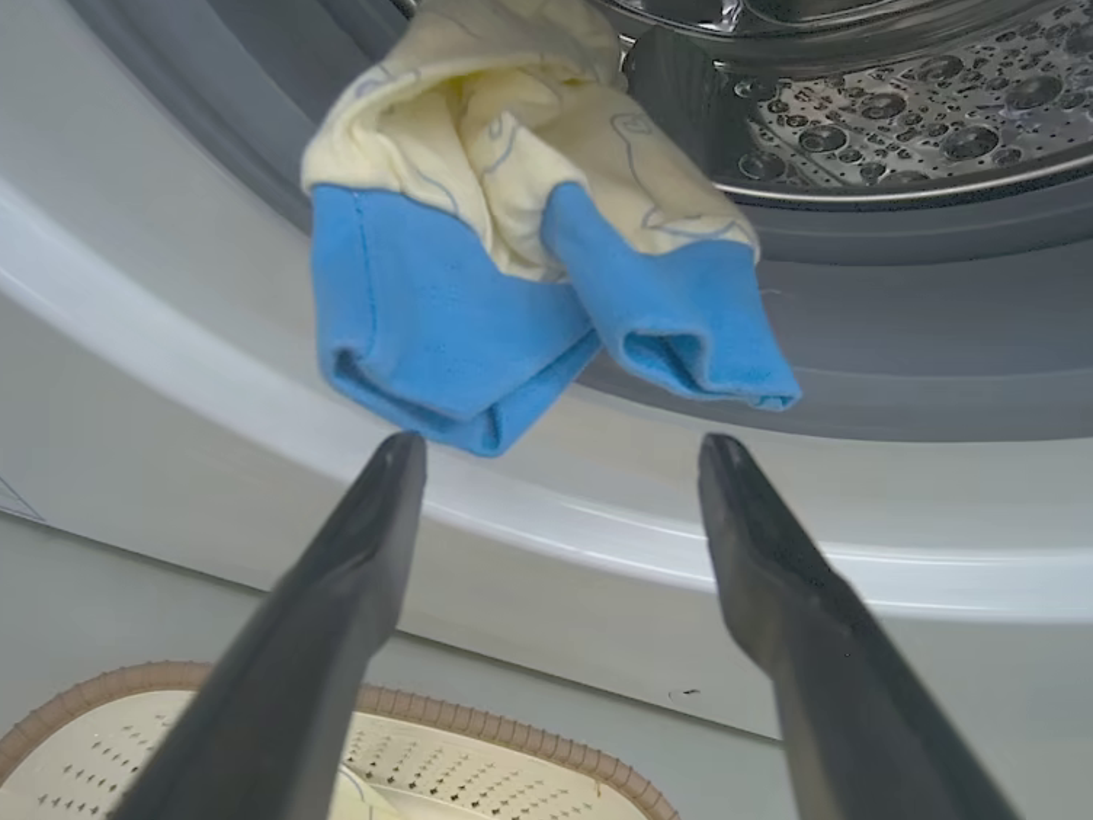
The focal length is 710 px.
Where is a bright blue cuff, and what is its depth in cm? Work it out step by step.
Pixel: (454, 342)
Edges: (311, 251), (554, 399)
Size in the image = √((554 − 311)² + (399 − 251)²) = 285 px
Real size ≈ 6.0 cm
Distance = focal length × real size / size in the image = 710 × 6.0 / 285 = 14.9 cm
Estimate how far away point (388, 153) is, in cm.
14.2
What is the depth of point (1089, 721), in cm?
28.4
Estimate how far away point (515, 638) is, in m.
0.36
